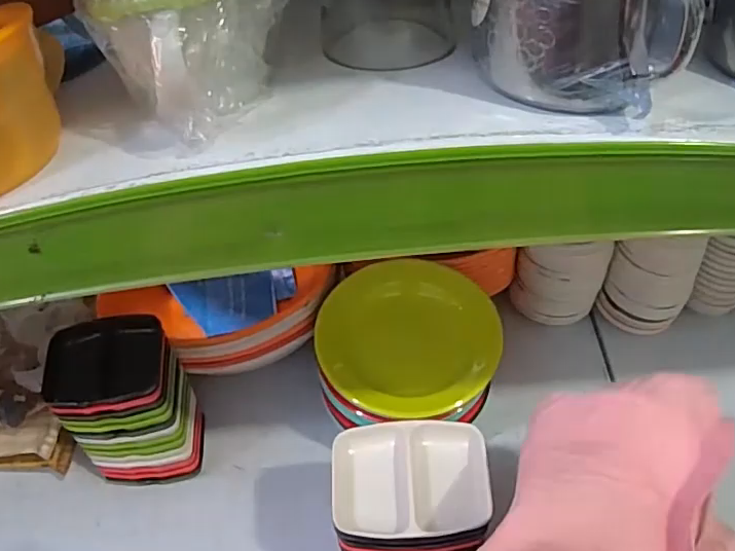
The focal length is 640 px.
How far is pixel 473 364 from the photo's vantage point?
0.484 m

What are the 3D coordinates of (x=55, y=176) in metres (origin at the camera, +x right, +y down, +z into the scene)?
(-0.134, -0.047, 0.251)

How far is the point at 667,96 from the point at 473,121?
99 mm

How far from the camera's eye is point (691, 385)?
34.5cm

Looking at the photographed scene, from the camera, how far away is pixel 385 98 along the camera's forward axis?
266mm

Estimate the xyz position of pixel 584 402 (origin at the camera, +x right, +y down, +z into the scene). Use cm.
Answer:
(12.2, 6.8, 33.5)

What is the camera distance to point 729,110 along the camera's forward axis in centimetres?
25.4

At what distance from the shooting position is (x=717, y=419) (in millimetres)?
325

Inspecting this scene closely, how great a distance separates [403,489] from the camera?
1.227ft

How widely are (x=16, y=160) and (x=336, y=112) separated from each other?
0.144 meters

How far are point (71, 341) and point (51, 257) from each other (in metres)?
0.241

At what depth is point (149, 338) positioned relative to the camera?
46.0 cm

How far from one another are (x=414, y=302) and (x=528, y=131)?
10.49 inches

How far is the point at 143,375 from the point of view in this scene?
0.441m

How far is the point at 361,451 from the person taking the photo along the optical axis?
0.395 metres

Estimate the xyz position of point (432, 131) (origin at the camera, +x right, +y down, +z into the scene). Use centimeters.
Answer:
(2.5, -5.7, 24.3)
